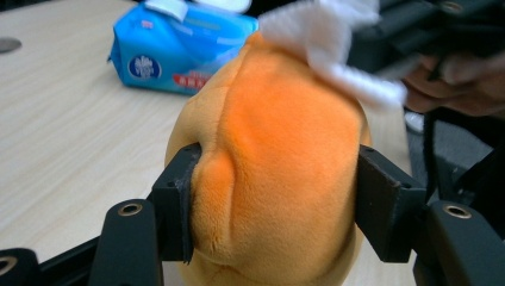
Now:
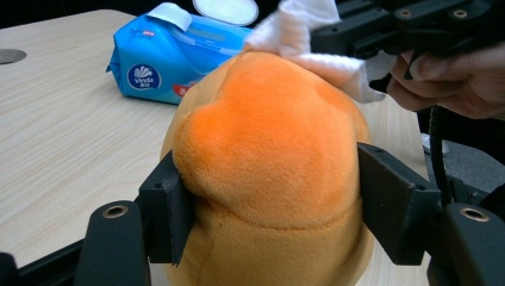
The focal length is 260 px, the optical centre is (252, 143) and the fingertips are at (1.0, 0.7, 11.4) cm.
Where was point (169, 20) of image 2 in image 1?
[167, 10]
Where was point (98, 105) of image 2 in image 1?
[100, 95]
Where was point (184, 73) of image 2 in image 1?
[183, 63]
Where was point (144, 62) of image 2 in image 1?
[144, 52]
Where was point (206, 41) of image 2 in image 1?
[203, 30]
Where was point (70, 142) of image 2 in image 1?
[79, 131]
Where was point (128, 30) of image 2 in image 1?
[127, 21]
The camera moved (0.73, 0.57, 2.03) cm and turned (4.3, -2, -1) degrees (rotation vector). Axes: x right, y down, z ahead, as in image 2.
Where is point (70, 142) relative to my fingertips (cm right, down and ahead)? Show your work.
Match in image 1: (79, 131)
Lens distortion: small
Corrected for the turn = (79, 131) rotated by (-4.3, 2, 1) degrees = (92, 148)
Parallax in x = 92 − 70 = 22 px
Pixels from centre = 92 − 252 = -160 px
Depth = (focal length × move right − pixels from centre × move ahead) / parallax = (260 × 0.73 − (-160) × 2.03) / 22 = (189.8 − (-324.8)) / 22 = 514.6 / 22 = 23.4 cm
Right of the camera ≈ -16.6 cm
Down from the camera ≈ -0.1 cm
Offset = (right, down, depth) − fingertips = (-16.6, -0.1, 23.4) − (1.0, 0.7, 11.4) = (-17.6, -0.8, 12.0) cm
Would closing now pinch that exact spot? no
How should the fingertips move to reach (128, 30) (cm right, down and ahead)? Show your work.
Match in image 1: (127, 21)
Lens distortion: small
Corrected for the turn = (127, 21) rotated by (-4.3, 2, 1) degrees = (144, 44)
Parallax in x = 144 − 128 = 16 px
Pixels from centre = 144 − 252 = -108 px
Depth = (focal length × move right − pixels from centre × move ahead) / parallax = (260 × 0.73 − (-108) × 2.03) / 16 = (189.8 − (-219.24)) / 16 = 409.04 / 16 = 25.6 cm
Right of the camera ≈ -12.4 cm
Down from the camera ≈ -11.2 cm
Offset = (right, down, depth) − fingertips = (-12.4, -11.2, 25.6) − (1.0, 0.7, 11.4) = (-13.4, -11.9, 14.2) cm
Would closing now pinch that exact spot? no
